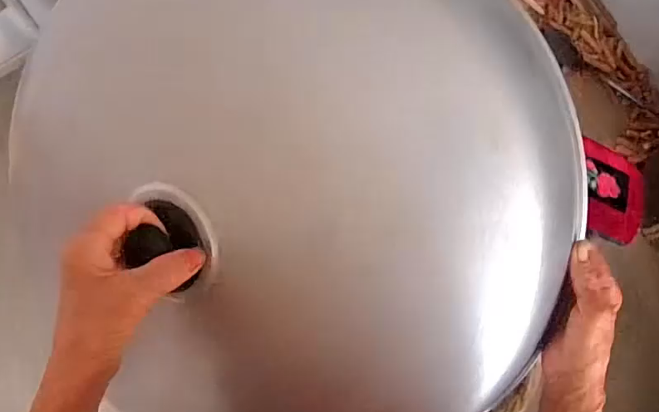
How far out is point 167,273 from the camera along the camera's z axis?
299mm

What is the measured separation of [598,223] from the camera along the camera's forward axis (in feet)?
3.84

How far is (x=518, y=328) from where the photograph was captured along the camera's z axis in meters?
0.33

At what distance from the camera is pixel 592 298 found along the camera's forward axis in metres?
0.34

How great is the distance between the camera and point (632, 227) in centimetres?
118.4

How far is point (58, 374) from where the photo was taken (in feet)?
0.85

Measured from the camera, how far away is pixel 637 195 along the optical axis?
3.935ft

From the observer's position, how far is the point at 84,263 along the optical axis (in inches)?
10.92

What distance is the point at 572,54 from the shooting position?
5.105ft
